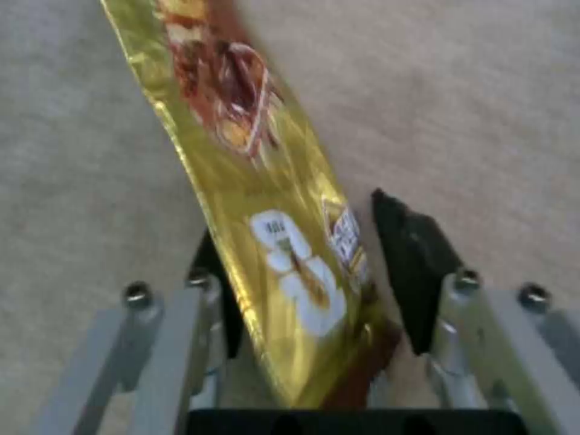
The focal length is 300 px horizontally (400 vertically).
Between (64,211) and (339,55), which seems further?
(339,55)

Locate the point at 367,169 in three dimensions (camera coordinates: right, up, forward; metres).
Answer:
(0.035, 0.017, 0.135)

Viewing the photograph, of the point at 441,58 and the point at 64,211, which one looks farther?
the point at 441,58

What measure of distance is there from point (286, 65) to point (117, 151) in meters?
0.086

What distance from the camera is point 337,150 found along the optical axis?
0.450 feet

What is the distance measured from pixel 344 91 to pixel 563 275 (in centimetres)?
11.2

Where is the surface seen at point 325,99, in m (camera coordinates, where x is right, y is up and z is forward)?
(0.017, 0.044, 0.144)

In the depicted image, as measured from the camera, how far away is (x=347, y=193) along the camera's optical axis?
0.428 ft

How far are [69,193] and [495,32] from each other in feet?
0.719

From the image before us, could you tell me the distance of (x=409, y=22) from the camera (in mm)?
157

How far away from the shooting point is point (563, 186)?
0.440 feet

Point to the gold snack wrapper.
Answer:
(260, 199)

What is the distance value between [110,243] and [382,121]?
0.423ft

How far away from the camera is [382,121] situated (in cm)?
14.1

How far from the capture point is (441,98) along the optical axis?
5.72 inches

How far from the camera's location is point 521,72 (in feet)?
0.492

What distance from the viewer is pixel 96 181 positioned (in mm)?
131
